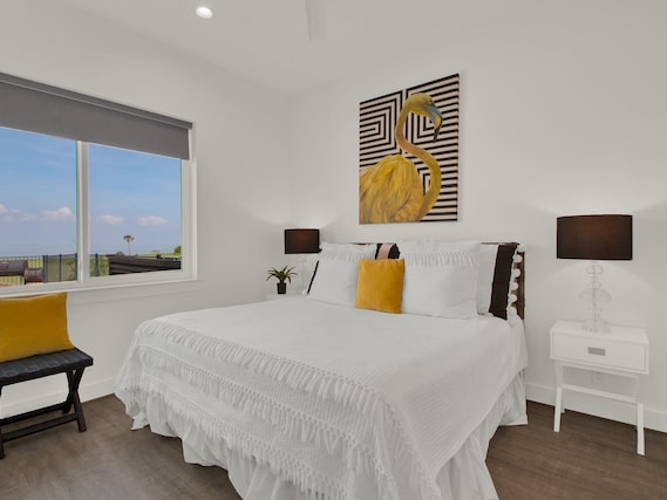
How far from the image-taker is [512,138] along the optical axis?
2868mm

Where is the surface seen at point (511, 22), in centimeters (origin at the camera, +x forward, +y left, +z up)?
(283, -134, 172)

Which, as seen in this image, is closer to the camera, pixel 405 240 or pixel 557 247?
pixel 557 247

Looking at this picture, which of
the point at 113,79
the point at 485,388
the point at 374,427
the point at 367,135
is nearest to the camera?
the point at 374,427

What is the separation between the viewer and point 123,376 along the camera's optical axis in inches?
90.8

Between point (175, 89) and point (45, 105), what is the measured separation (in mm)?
1022

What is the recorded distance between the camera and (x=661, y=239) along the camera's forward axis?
2342 mm

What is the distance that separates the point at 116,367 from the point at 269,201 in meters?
2.16

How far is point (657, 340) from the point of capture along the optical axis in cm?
238

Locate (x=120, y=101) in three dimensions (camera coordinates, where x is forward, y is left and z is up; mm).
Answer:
(2904, 1676, 1169)

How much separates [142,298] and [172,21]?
7.25ft

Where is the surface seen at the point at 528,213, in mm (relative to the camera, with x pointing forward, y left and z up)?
(2805, -1451, 271)

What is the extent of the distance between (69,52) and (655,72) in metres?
3.90

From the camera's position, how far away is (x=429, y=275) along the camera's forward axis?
258cm

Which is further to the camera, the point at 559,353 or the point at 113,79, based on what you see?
the point at 113,79

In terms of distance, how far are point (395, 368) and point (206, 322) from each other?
48.3 inches

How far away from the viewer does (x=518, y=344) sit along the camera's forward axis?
2516mm

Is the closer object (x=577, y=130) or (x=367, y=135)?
(x=577, y=130)

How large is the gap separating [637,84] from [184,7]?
3.11 metres

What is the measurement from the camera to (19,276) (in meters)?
2.56

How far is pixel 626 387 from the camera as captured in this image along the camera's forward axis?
2460 mm

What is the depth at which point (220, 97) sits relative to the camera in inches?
144

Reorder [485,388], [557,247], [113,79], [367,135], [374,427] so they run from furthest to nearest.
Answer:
[367,135]
[113,79]
[557,247]
[485,388]
[374,427]
